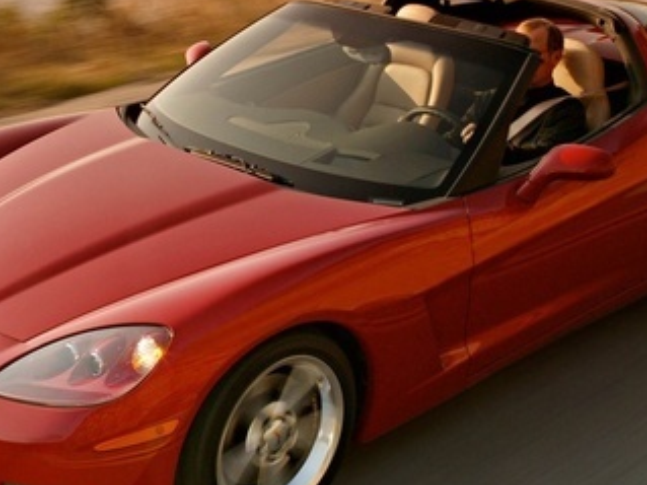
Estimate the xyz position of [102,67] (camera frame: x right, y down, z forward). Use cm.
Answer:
(-140, -111, 883)

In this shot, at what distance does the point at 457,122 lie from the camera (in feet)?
14.4

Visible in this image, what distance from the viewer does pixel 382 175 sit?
4.21 m

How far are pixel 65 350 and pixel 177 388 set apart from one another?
0.97ft

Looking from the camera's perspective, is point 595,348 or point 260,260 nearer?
point 260,260

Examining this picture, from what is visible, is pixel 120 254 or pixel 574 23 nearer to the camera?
pixel 120 254

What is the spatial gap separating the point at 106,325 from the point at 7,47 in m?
5.77

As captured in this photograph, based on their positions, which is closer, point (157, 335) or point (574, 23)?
point (157, 335)

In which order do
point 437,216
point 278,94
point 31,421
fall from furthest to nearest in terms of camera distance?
point 278,94
point 437,216
point 31,421

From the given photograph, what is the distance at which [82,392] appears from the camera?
331 centimetres

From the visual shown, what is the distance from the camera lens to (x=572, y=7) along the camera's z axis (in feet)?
17.1

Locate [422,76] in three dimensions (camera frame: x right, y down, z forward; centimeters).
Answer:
(32, -54, 458)

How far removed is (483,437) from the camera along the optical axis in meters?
4.37

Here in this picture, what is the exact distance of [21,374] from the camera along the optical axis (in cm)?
336

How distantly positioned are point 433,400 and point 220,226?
0.81 meters

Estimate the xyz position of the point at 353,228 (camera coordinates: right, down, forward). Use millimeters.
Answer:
(81, -40, 3872)

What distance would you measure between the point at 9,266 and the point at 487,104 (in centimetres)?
157

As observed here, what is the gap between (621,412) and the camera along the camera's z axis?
15.0 feet

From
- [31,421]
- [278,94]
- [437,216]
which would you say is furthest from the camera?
[278,94]

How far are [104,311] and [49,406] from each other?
1.02ft

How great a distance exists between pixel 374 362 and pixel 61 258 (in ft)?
2.90

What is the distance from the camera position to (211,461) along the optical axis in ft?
11.5

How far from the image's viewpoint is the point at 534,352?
179 inches
